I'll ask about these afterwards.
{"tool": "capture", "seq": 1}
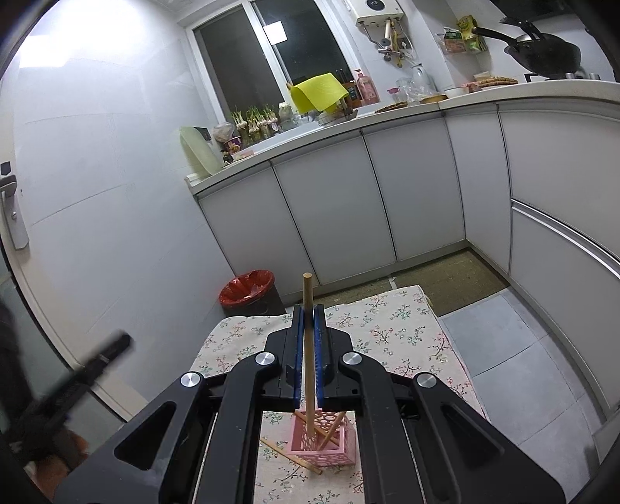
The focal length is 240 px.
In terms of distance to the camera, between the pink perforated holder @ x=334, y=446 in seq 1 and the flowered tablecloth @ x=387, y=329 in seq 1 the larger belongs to the flowered tablecloth.
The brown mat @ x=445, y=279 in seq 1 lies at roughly 973 mm from the camera.
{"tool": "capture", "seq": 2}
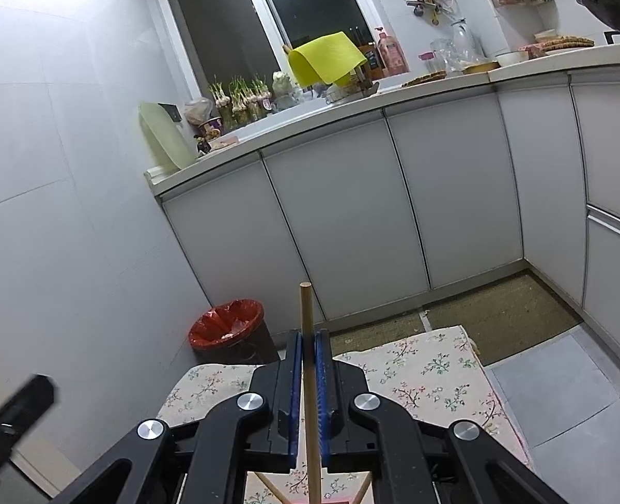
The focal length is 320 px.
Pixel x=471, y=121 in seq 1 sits 629 mm from the camera.
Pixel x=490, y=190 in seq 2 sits 930 mm from the camera.
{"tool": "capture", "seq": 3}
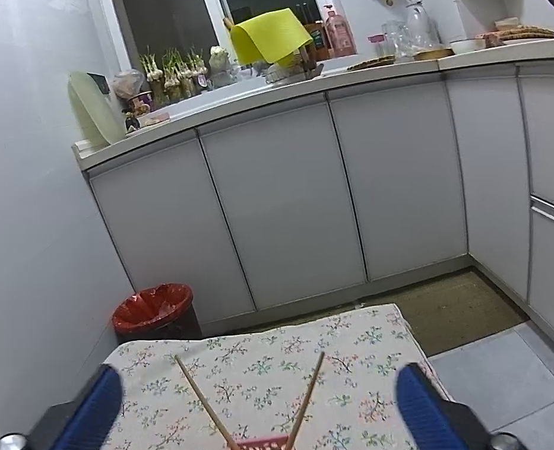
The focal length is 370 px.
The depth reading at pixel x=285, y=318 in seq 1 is 650 mm.
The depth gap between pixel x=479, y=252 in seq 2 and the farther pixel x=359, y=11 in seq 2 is 273 mm.
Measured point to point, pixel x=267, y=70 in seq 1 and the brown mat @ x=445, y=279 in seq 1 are 1698 mm apart.
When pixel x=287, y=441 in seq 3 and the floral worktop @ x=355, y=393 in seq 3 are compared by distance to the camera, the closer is pixel x=287, y=441 in seq 3.
